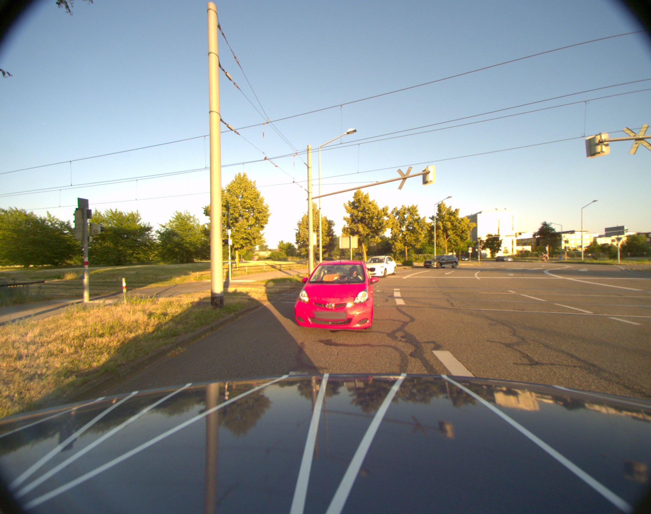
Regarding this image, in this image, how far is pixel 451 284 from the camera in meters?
12.3

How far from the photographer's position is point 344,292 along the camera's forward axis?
15.2ft

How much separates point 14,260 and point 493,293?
5314 cm

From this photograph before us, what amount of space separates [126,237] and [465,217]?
55.6 m

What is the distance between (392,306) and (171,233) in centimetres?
4414

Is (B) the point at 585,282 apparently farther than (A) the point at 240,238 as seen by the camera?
No

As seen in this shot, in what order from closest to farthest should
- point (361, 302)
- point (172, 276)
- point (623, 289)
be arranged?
point (361, 302), point (623, 289), point (172, 276)

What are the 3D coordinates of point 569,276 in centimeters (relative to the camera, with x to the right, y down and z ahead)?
(1543, 111, 1455)

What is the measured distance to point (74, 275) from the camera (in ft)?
64.1

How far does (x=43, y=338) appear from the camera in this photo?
184 inches

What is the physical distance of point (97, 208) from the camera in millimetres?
38055

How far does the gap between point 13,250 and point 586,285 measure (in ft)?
187

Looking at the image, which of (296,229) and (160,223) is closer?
(296,229)

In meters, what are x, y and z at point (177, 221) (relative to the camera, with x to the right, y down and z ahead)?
(-28.44, -7.27, 43.59)

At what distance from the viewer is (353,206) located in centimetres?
2702

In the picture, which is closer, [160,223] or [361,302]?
[361,302]

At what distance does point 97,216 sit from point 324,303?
50.8m

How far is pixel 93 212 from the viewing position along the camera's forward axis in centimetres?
3734

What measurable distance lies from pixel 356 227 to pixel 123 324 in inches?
895

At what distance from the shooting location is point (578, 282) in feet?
38.9

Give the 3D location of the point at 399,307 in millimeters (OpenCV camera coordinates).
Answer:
(2330, 1516, 7290)

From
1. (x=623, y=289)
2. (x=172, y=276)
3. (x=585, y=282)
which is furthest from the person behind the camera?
(x=172, y=276)

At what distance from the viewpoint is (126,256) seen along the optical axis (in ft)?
124
